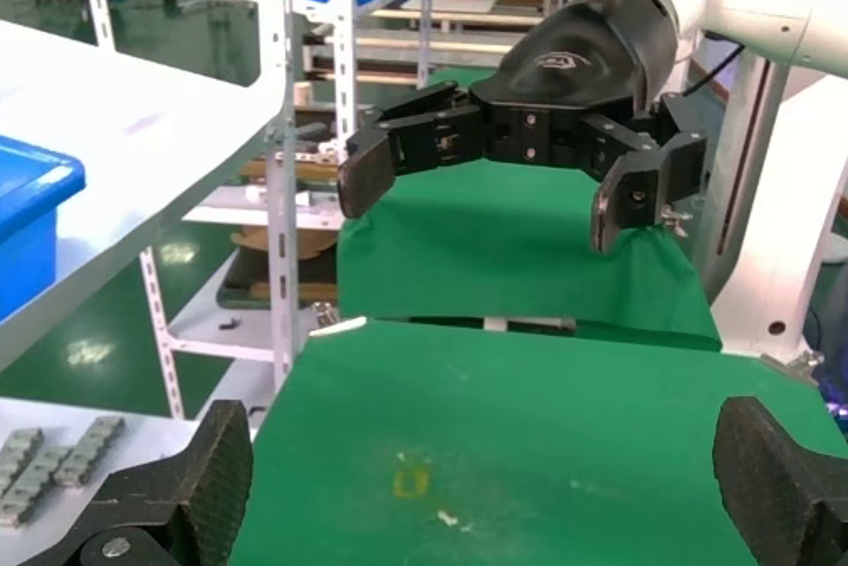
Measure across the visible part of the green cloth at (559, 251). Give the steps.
Real size ≈ 63.7 cm
Edges: (342, 231), (688, 264)
Apparent size = √((688 - 342)² + (264 - 231)²) = 348 px
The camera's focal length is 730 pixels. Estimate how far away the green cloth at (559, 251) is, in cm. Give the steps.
Distance from the camera = focal length × real size / apparent size = 730 × 63.7 / 348 = 133.6 cm
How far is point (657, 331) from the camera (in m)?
1.378
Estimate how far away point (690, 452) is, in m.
0.723
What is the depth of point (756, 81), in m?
1.697
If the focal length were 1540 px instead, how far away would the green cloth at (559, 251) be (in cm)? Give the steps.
Distance from the camera = focal length × real size / apparent size = 1540 × 63.7 / 348 = 281.9 cm
